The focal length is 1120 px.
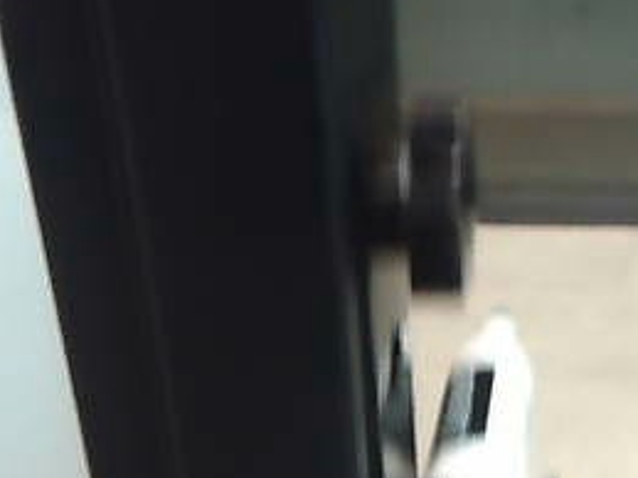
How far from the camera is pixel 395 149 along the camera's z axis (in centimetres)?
12.1

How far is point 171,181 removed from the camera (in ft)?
0.38

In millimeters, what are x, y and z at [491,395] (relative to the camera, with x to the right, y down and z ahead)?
(28, 25, 178)

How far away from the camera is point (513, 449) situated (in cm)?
16.3

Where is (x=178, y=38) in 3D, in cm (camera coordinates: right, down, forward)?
(-1.3, -1.9, 10.8)

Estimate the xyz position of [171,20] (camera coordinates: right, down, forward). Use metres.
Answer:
(-0.013, -0.020, 0.107)

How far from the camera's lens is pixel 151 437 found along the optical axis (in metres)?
0.13

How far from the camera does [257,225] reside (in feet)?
0.38

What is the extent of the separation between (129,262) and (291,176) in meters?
0.02

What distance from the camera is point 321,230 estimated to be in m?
0.11

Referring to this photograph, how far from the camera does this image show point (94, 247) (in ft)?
0.42

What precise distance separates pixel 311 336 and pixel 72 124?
0.107 ft

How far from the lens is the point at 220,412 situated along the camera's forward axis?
0.409 ft

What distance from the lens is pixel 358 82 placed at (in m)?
0.12
